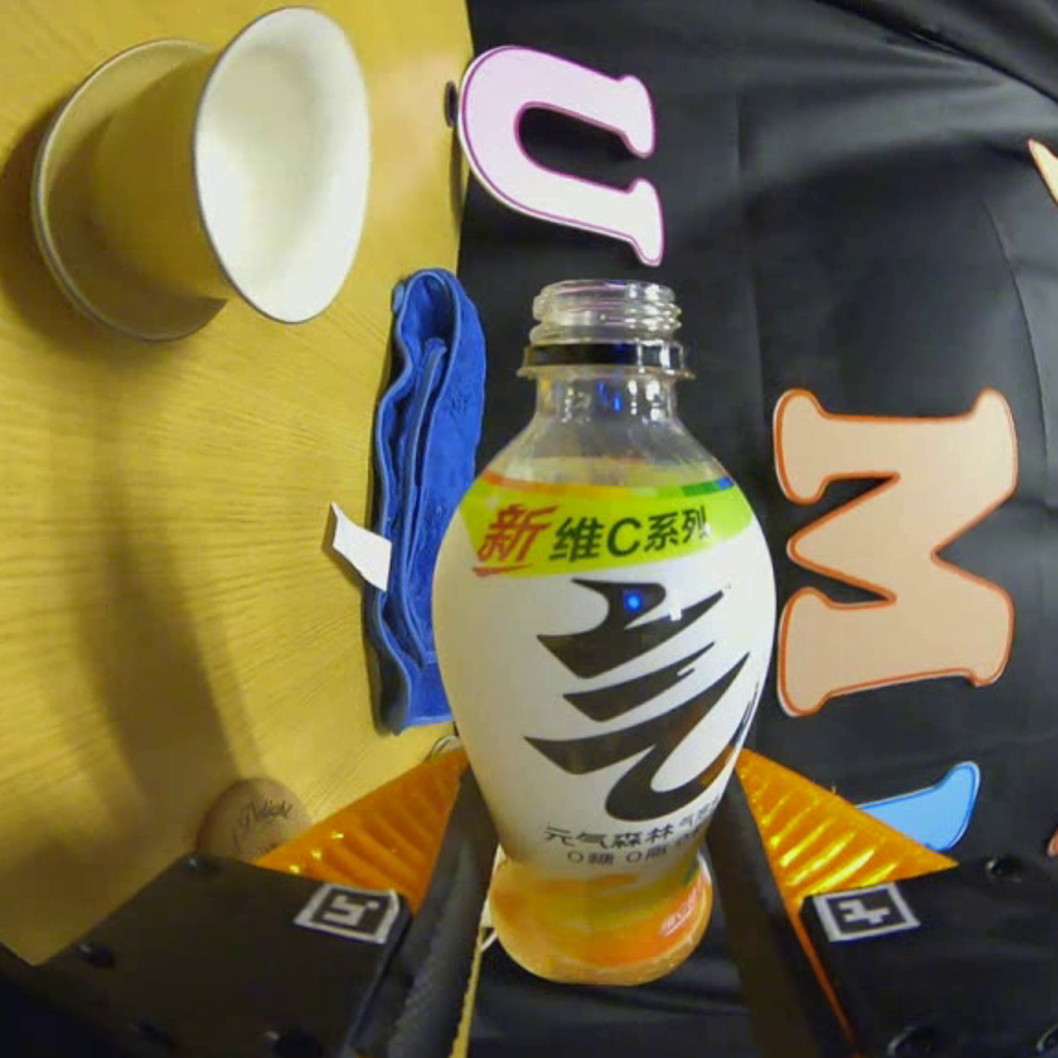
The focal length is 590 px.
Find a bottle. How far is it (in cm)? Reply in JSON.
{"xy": [604, 565], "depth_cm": 8.2}
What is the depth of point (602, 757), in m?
0.085
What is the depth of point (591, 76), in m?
0.614
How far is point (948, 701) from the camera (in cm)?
60.3
